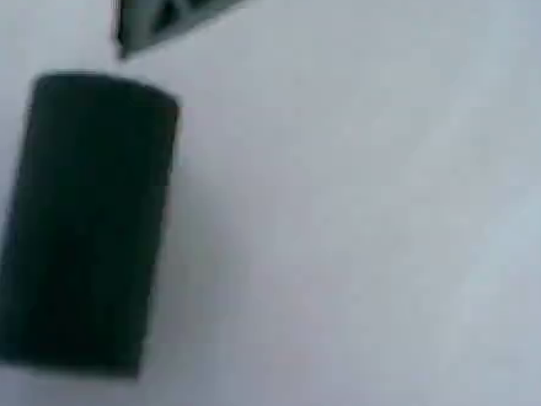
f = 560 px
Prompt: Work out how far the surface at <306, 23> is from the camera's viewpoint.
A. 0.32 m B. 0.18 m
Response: B

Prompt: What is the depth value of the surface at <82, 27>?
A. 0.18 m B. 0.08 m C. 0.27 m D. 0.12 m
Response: A

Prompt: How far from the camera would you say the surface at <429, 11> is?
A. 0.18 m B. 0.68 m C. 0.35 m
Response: A

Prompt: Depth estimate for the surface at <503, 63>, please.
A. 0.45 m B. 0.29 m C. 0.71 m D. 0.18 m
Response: D

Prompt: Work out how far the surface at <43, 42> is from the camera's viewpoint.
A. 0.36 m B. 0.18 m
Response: B

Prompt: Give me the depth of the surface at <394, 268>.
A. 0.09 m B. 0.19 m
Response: B

